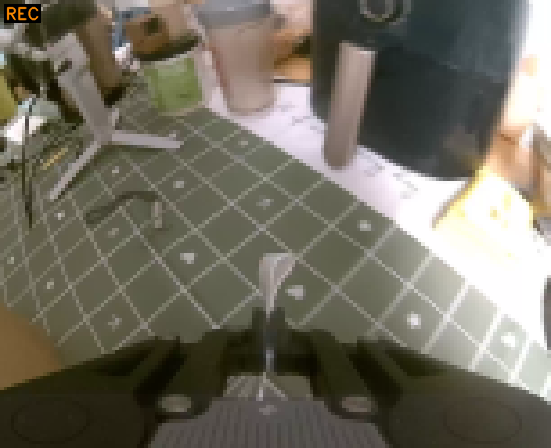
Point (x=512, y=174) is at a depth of 34.1 centimeters.
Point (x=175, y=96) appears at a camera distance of 41.6 centimeters.
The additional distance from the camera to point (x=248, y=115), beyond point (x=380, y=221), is 10.8 centimeters.
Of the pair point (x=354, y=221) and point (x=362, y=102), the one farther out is point (x=354, y=221).
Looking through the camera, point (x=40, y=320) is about 25.3 centimeters away.
